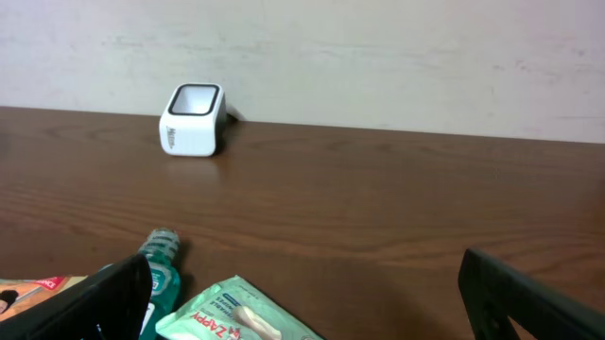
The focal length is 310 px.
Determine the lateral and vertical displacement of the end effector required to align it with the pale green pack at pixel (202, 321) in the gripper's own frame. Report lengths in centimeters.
Aligning the claw with the pale green pack at pixel (202, 321) in the tool frame takes 6.9 centimeters to the left and 11.7 centimeters down.
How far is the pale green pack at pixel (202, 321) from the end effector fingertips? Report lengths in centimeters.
15.8 centimeters.
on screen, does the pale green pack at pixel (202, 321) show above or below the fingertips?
The pale green pack at pixel (202, 321) appears below the fingertips in the picture.
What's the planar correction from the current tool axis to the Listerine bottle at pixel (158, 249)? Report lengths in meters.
It's 0.131 meters to the left and 0.113 meters down in the gripper's frame.
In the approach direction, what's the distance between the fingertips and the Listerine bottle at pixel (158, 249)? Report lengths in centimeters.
About 15.1 centimeters, forward only.
